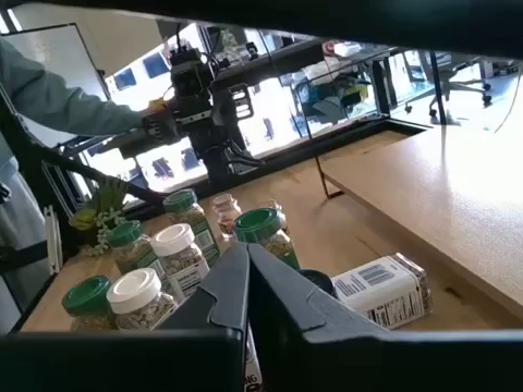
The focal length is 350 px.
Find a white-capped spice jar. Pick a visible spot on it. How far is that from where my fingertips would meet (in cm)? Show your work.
Where the fingertips would meet: pixel (246, 255), depth ≈ 10.9 cm
White-capped spice jar: pixel (177, 249), depth ≈ 34.6 cm
Forward = object depth - fingertip depth = 34.6 - 10.9 = 23.7 cm
Right of the fingertips ≈ -4.5 cm
Down from the fingertips ≈ 3.5 cm
Straight-line distance = √(forward² + right² + down²) = √(23.7² + (-4.5)² + 3.5²) = 24.4 cm
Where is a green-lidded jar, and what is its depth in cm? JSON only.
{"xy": [258, 223], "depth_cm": 31.2}
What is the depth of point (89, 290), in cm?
31.3
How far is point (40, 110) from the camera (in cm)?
75.8
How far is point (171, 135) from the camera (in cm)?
60.9
